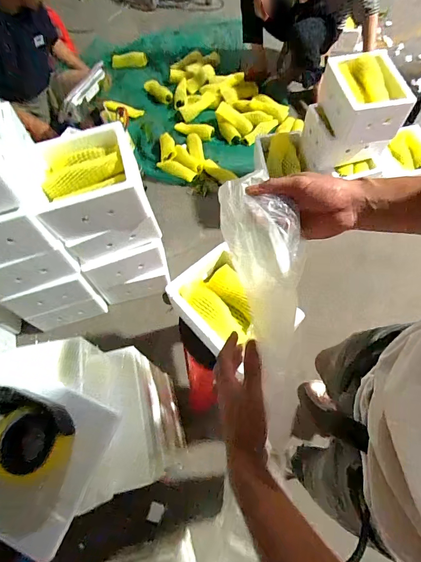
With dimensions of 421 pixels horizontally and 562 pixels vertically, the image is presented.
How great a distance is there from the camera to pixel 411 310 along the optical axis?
1.508 metres

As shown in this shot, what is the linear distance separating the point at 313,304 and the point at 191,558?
107.7cm

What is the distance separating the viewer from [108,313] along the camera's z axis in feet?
4.971

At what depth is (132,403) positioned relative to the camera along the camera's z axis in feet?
2.433

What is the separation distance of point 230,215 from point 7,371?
1.667 feet

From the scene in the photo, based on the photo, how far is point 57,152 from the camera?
1.017 metres

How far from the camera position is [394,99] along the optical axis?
1.147 metres

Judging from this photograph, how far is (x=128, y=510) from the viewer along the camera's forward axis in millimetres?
1216

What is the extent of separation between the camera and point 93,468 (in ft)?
2.058

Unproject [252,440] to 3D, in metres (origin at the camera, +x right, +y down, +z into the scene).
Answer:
(0.045, 0.173, 0.358)

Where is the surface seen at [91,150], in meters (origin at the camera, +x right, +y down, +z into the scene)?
(-0.368, -0.400, 1.015)

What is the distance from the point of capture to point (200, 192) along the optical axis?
1.833 meters

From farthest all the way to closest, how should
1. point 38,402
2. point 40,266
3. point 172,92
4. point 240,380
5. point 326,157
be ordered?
point 172,92 > point 326,157 > point 40,266 > point 38,402 > point 240,380

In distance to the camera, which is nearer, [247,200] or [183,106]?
[247,200]

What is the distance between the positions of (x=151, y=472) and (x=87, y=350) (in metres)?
0.295

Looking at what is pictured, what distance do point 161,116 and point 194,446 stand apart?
1878mm

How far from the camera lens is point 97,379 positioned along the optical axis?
2.355ft

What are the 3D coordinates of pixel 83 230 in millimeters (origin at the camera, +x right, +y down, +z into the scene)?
(-403, -162, 1048)

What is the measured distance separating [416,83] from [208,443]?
247.5 centimetres

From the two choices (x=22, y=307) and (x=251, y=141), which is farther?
(x=251, y=141)

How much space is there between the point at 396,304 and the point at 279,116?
1262 mm

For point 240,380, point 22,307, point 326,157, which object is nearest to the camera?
point 240,380
